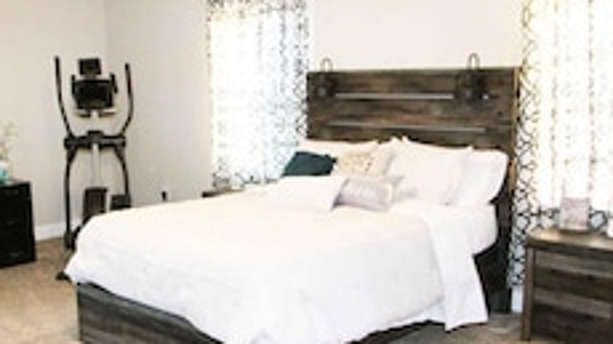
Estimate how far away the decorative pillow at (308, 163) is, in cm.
513.3
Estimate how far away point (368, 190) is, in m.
4.547
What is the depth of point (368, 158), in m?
4.922
